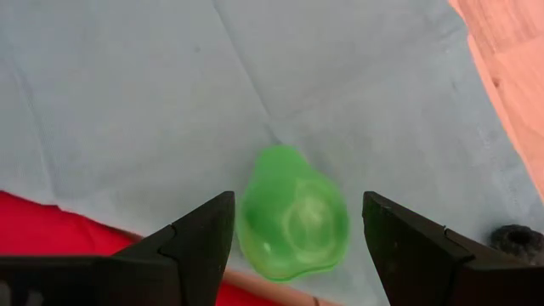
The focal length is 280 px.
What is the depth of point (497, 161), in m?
0.145
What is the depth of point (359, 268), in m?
0.140
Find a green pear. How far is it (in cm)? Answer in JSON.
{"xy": [292, 223], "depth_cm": 9.8}
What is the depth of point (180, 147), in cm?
14.3
